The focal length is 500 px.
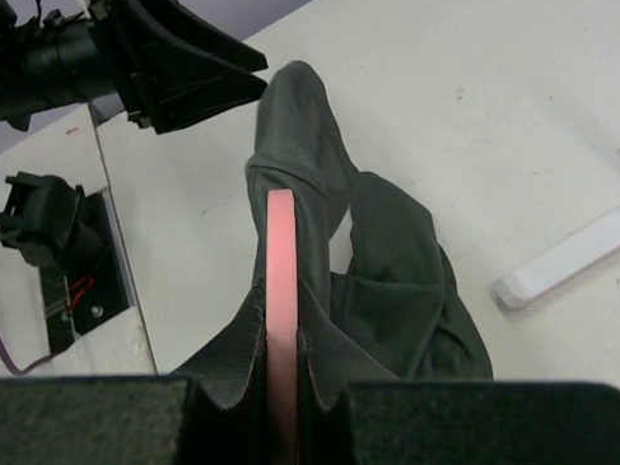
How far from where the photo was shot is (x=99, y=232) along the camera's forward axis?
0.651m

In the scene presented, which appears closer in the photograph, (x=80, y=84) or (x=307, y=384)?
(x=307, y=384)

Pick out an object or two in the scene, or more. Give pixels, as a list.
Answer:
- hanger (280, 227)

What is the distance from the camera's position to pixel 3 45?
0.317 metres

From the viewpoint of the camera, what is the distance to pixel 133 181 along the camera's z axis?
69.7 centimetres

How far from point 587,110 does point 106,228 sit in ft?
1.961

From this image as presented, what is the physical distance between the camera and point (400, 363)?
44.8cm

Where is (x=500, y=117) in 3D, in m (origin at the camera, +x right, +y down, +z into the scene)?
(0.218, -0.131, 0.575)

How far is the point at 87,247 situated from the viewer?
1.957 feet

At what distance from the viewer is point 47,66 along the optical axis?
1.064 ft

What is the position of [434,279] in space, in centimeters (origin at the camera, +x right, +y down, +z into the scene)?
(11.7, 4.4, 48.0)

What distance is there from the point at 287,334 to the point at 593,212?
483 mm

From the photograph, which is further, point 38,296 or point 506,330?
point 38,296

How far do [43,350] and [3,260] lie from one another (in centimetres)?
17.9

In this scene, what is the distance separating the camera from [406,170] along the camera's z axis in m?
0.579

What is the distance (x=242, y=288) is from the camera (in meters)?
0.567

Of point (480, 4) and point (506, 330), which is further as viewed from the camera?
point (480, 4)

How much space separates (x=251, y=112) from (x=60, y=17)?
0.377m
